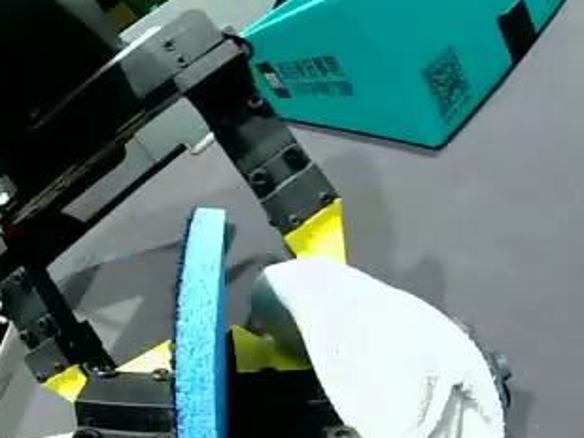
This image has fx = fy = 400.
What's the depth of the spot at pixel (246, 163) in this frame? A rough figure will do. 124 millimetres
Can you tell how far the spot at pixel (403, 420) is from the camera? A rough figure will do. 70 millimetres
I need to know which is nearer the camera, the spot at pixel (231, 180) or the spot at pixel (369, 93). The spot at pixel (369, 93)
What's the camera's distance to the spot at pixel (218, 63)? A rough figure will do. 112 millimetres
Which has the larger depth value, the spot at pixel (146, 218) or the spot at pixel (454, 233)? The spot at pixel (146, 218)
